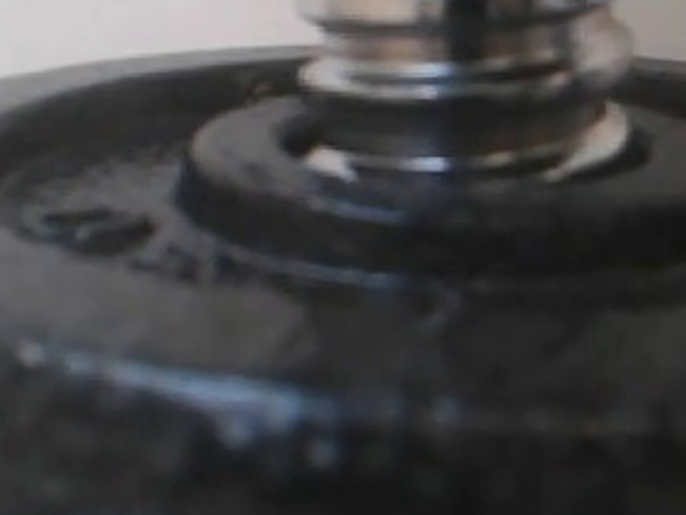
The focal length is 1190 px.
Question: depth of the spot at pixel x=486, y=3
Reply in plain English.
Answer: The range from the camera to the spot at pixel x=486, y=3 is 85 millimetres.

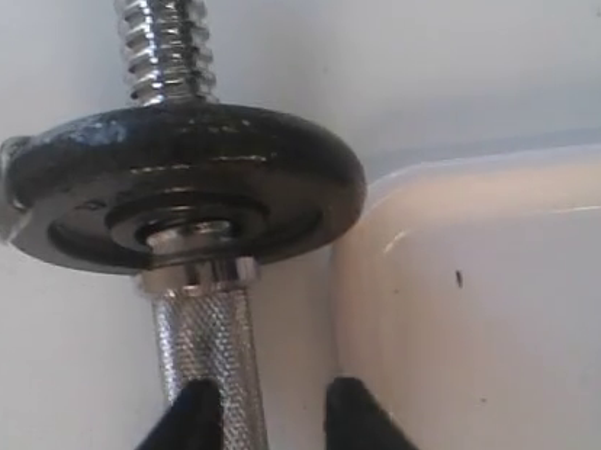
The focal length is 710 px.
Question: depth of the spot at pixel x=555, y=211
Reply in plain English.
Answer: The range from the camera to the spot at pixel x=555, y=211 is 219 millimetres.

